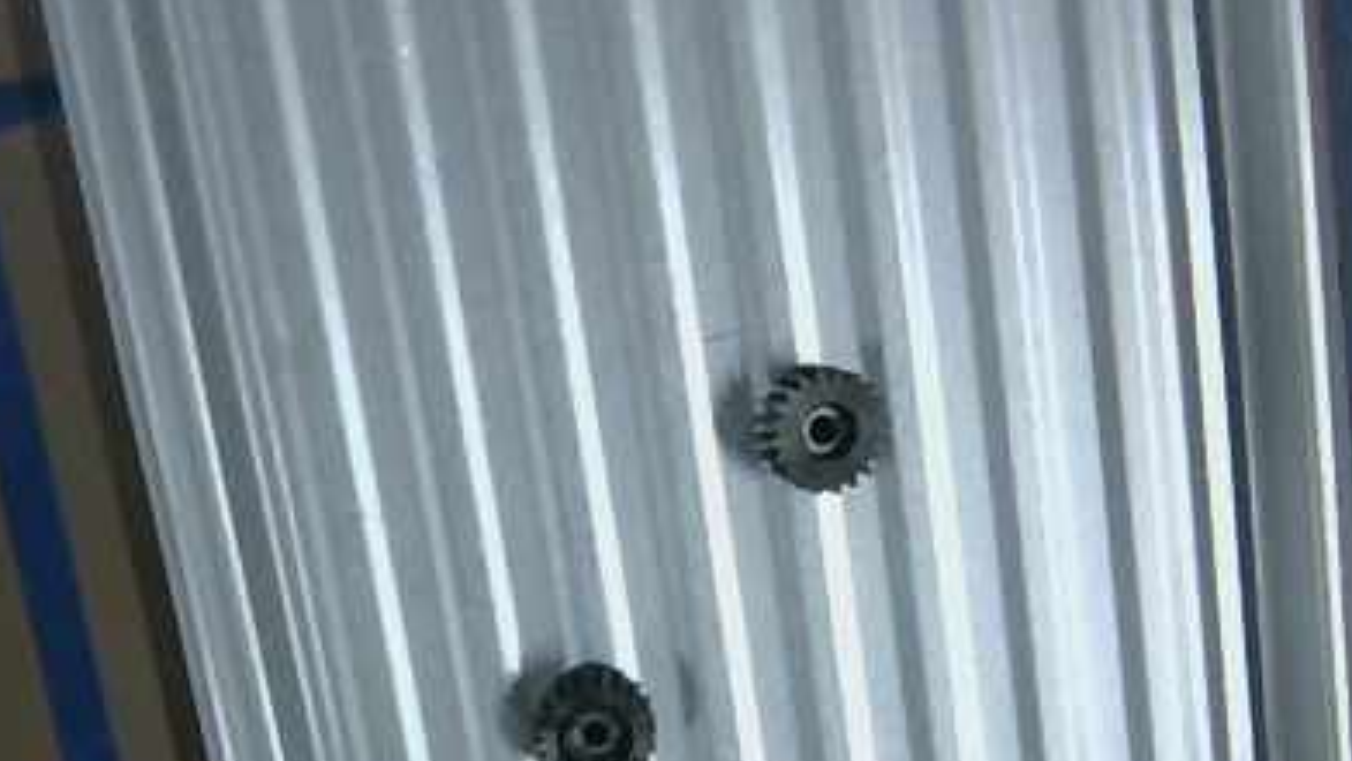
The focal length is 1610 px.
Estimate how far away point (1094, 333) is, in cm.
28.3
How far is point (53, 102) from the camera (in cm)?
26.8
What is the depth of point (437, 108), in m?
0.27
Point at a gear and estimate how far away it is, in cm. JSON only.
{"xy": [824, 420], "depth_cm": 28.0}
